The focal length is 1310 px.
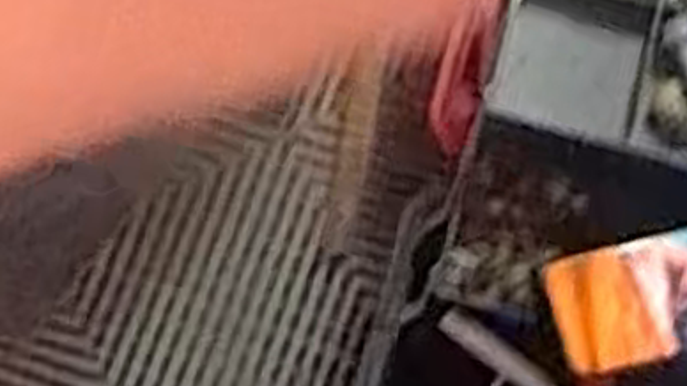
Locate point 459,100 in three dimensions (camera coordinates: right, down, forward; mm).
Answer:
(83, -67, 937)

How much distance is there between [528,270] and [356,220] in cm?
19.0

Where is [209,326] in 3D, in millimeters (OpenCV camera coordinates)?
(-97, 97, 957)

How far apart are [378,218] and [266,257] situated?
86 millimetres

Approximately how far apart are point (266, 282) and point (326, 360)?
7.2 centimetres

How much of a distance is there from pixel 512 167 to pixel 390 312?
0.399 feet

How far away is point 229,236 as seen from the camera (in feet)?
3.161

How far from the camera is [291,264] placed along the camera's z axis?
3.150 ft

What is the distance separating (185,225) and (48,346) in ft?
0.424

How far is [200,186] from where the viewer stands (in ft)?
3.165

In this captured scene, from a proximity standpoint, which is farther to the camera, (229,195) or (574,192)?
(229,195)

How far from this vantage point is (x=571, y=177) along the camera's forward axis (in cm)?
83.2

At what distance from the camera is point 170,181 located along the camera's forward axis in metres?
0.965

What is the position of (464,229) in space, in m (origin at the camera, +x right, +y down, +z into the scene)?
(0.076, 0.023, 0.819)

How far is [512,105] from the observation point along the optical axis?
768mm

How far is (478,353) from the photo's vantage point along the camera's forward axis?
0.918m

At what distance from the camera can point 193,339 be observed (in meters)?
0.956

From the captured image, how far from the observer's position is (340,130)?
969 mm

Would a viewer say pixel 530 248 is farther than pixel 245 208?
No

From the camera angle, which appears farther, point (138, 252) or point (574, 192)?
point (138, 252)

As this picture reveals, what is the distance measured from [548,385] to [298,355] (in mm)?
180
